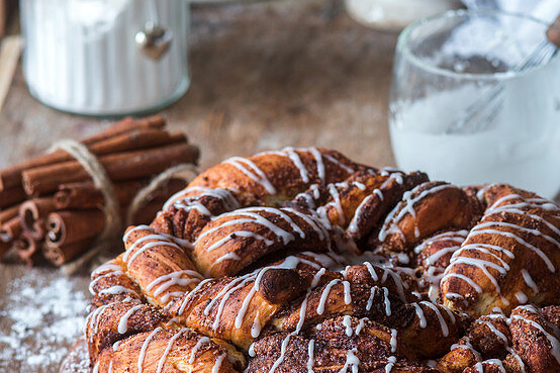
| the golden baked crust compared to the cinnamon stick located at (111, 166), nearer | golden baked crust |
| pixel (248, 77) depth (centimeters) | 107.1 |
| pixel (369, 15) camera depth (centimeters) | 113.7 |
